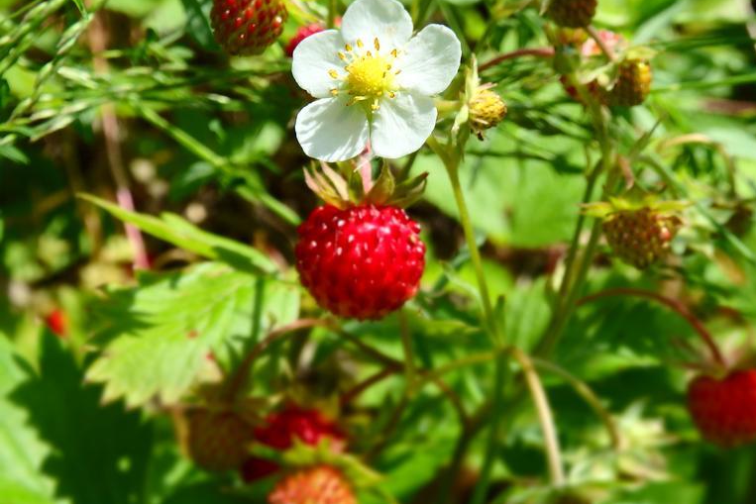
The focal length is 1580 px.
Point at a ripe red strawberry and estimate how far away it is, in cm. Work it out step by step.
Pixel: (361, 258)
Endpoints: (296, 250), (422, 267)
Apparent span = √((422 - 296)² + (267 - 250)²) = 127 px
True span ≈ 1.2 cm
Distance from the camera = focal length · true span / apparent span = 1580 · 1.2 / 127 = 14.9 cm
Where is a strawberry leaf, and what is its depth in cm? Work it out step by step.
Pixel: (183, 329)
Endpoints: (88, 369), (295, 286)
Apparent span = √((295 - 88)² + (369 - 286)²) = 223 px
True span ≈ 2.6 cm
Distance from the camera = focal length · true span / apparent span = 1580 · 2.6 / 223 = 18.4 cm
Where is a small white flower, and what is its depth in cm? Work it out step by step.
Pixel: (372, 81)
Endpoints: (304, 151), (438, 25)
Apparent span = √((438 - 304)² + (151 - 25)²) = 184 px
True span ≈ 1.8 cm
Distance from the camera = focal length · true span / apparent span = 1580 · 1.8 / 184 = 15.5 cm
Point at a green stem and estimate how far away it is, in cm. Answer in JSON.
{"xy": [483, 471], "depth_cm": 19.5}
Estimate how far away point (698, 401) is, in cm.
19.8
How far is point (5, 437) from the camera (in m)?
0.197
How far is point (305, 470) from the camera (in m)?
0.184
